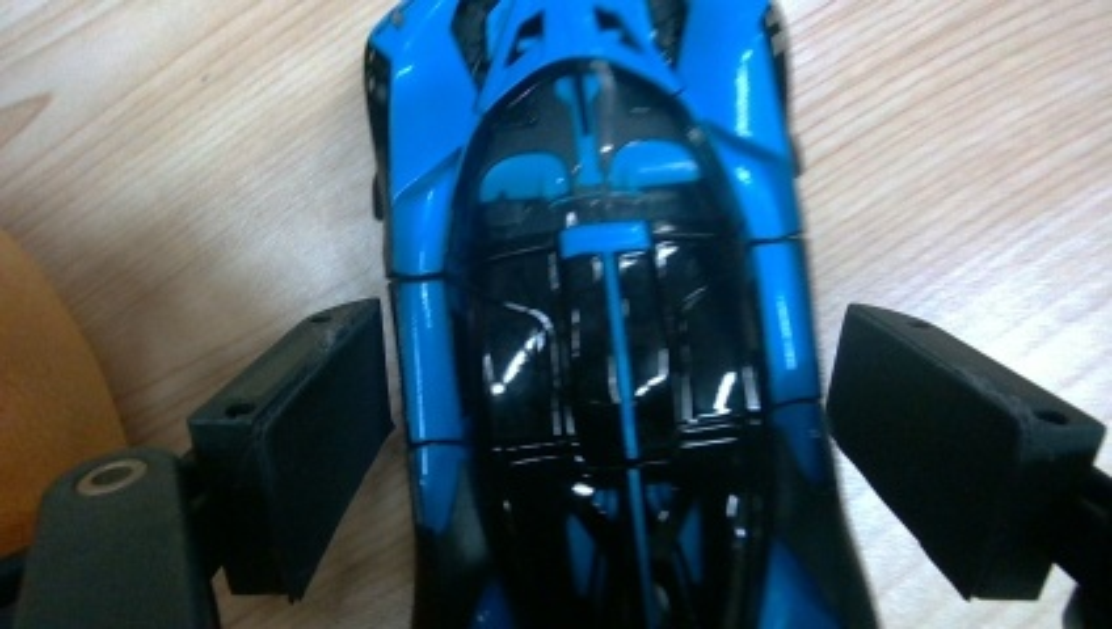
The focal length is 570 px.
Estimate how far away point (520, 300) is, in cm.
7.2
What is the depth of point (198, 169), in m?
0.113
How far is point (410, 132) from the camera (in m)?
0.090
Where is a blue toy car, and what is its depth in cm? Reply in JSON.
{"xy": [588, 208], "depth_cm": 7.4}
